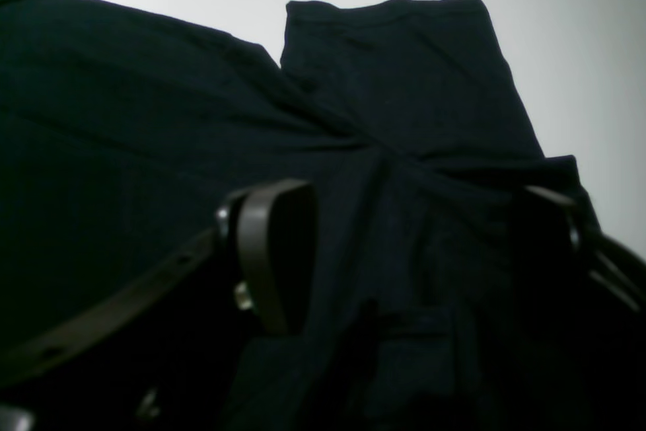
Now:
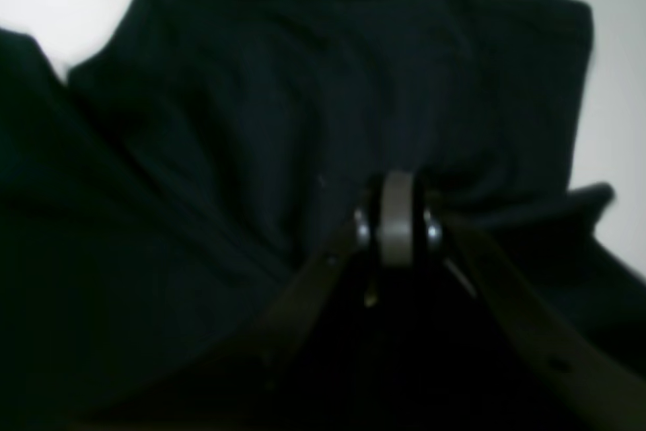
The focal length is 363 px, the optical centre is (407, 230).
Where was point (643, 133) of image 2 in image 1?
[529, 85]
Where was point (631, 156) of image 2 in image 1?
[523, 95]
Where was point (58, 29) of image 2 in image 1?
[258, 33]
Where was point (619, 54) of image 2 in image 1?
[518, 51]
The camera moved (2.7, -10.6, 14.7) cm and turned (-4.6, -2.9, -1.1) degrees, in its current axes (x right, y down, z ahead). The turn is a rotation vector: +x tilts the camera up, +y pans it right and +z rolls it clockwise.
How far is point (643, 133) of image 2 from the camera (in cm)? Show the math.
Same point in image 1: (529, 85)
Lens distortion: small
Without the rotation = (529, 85) rotated by (4.6, 2.9, 1.1) degrees = (558, 50)
Shift in x = 558 - 643 = -85 px
Pixels from centre = 558 - 407 = 151 px
Depth = (focal length * move right - pixels from centre * move ahead) / shift = (363 * 2.7 - 151 * 14.7) / (-85) = (980.1 - 2219.7) / (-85) = -1239.6 / (-85) = 14.6 cm
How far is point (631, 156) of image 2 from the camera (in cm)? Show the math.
Same point in image 1: (523, 95)
Lens distortion: small
Without the rotation = (523, 95) rotated by (4.6, 2.9, 1.1) degrees = (551, 60)
Shift in y = 60 - 156 = -96 px
Pixels from centre = 60 - 230 = -170 px
Depth = (focal length * move down - pixels from centre * move ahead) / shift = (363 * (-10.6) - (-170) * 14.7) / (-96) = (-3847.8 - (-2499)) / (-96) = -1348.8 / (-96) = 14.0 cm
